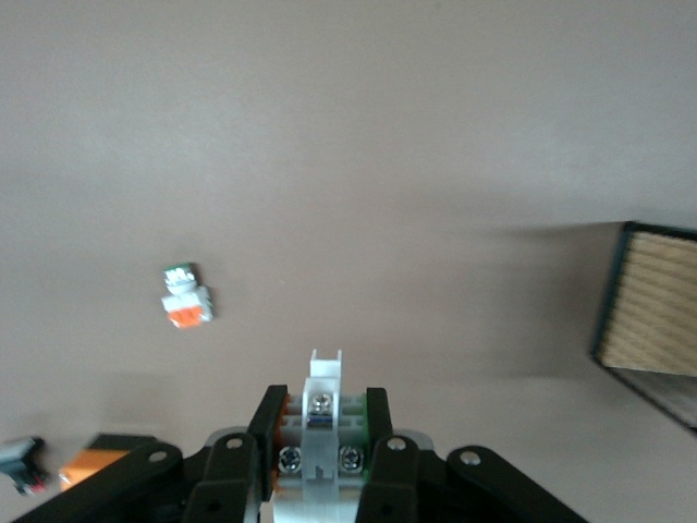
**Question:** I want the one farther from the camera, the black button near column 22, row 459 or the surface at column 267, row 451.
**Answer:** I think the black button near column 22, row 459.

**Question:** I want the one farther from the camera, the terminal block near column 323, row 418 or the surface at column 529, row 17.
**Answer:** I think the surface at column 529, row 17.

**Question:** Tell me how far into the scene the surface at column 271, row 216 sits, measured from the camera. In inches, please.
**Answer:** Its depth is about 17.3 in.

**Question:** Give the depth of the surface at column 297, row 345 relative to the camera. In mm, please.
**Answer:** I'd say 472 mm.

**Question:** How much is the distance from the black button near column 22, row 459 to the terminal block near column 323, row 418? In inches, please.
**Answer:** My estimate is 20.8 in.

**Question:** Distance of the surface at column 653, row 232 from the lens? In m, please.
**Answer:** Approximately 0.408 m.

